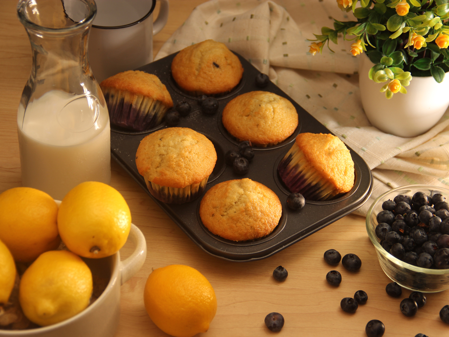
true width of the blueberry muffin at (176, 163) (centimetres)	7.4
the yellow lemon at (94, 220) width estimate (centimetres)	5.5
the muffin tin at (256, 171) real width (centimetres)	17.0
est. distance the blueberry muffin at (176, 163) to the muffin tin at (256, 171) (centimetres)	9.2
